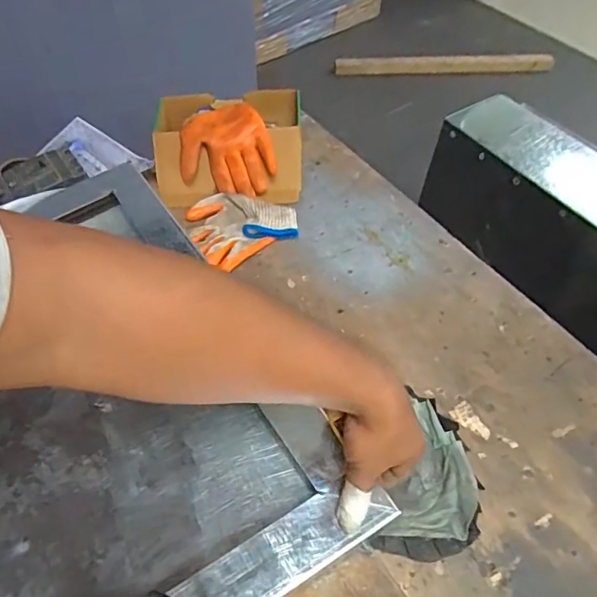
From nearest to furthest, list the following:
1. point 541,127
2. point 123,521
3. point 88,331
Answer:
point 88,331, point 123,521, point 541,127

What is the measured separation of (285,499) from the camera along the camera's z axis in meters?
0.485

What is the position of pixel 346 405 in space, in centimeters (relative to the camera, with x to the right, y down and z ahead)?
(3.3, 7.8, 35.4)

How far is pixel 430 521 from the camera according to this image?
0.496 m

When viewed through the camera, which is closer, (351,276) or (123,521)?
(123,521)

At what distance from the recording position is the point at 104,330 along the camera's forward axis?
9.02 inches

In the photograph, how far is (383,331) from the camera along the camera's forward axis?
0.645 metres

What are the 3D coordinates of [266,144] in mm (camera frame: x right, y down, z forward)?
(-53, -230, 761)

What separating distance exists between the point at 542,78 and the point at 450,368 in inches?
87.09

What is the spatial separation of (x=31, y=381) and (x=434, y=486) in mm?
427

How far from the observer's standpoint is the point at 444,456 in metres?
0.531

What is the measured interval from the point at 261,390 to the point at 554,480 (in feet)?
1.285

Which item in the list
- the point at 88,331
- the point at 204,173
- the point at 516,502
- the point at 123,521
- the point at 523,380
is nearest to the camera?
the point at 88,331

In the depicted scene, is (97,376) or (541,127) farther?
(541,127)

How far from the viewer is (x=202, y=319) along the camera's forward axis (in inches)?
10.19

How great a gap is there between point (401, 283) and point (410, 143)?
166.3 centimetres

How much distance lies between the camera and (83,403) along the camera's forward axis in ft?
1.790

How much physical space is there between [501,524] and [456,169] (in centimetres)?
74.2

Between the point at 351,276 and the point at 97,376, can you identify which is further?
the point at 351,276

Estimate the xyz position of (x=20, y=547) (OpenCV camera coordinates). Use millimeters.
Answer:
(-282, 254, 451)

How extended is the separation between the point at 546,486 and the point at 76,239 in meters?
0.528

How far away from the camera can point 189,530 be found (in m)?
0.468

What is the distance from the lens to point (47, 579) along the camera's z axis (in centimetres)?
43.5
